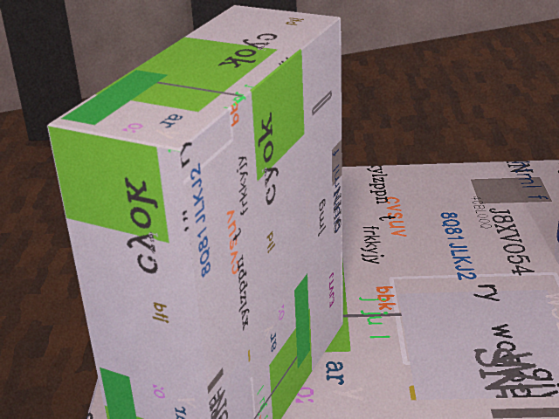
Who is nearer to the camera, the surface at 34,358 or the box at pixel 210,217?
the box at pixel 210,217

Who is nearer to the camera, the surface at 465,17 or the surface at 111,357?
the surface at 111,357

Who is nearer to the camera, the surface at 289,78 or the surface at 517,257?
the surface at 289,78

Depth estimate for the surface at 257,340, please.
17.2 inches

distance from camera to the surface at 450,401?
19.6 inches

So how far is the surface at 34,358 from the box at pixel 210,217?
53.6 inches

